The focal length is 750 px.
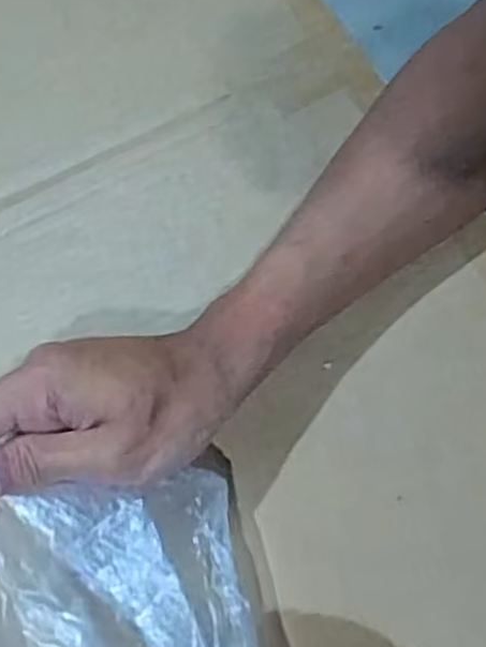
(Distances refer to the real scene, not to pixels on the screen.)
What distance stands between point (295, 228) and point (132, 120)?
0.505ft

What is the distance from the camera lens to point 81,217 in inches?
17.23

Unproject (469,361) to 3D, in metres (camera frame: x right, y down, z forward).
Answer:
(0.117, 0.018, 0.394)

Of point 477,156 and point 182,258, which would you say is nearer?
point 477,156

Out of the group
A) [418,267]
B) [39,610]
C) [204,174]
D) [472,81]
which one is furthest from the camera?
[204,174]

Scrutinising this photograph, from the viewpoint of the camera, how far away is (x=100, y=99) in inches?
18.04

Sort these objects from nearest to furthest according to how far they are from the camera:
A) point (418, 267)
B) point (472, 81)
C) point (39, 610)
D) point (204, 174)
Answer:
point (39, 610) < point (472, 81) < point (418, 267) < point (204, 174)

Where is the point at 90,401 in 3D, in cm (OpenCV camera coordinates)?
(-6.1, 3.0, 31.6)

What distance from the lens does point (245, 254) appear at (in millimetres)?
423

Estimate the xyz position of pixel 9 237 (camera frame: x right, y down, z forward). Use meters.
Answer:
(-0.136, -0.052, 0.440)

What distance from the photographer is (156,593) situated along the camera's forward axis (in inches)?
12.81

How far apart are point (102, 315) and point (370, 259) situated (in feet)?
0.500

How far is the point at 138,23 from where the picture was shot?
47.6cm

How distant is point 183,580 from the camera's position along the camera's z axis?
32.9 cm

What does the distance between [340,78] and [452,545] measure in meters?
0.270

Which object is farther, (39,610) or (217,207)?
(217,207)

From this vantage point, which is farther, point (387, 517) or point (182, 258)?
point (182, 258)

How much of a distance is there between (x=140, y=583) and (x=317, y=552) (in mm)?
89

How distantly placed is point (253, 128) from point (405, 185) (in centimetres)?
12.5

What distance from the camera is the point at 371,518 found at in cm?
37.6

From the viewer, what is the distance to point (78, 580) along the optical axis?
0.324m

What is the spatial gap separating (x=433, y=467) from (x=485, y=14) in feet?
0.757

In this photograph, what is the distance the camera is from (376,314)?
40.0 centimetres
